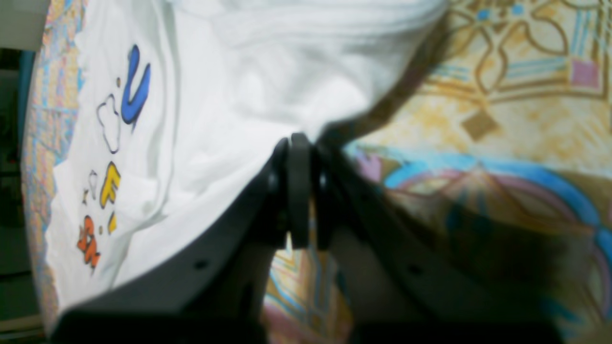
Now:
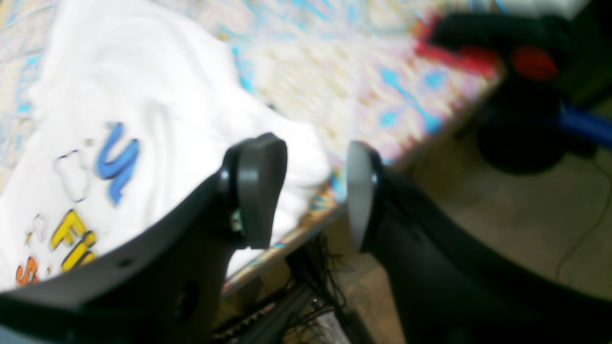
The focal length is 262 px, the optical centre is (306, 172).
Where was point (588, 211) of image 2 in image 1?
out of view
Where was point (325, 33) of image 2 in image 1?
out of view
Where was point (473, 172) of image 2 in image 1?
out of view
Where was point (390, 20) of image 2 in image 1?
out of view
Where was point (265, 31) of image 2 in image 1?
out of view
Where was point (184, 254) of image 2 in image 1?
on the gripper
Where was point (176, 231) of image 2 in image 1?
on the gripper
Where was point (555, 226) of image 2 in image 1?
out of view
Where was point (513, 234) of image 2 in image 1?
out of view
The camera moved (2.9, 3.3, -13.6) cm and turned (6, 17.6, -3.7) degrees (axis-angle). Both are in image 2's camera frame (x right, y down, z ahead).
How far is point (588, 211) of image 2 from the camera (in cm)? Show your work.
In image 1: out of view, so can't triangulate
Estimated depth ≈ 66.4 cm
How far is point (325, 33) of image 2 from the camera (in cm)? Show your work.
In image 1: out of view, so can't triangulate
Estimated depth ≈ 22.2 cm
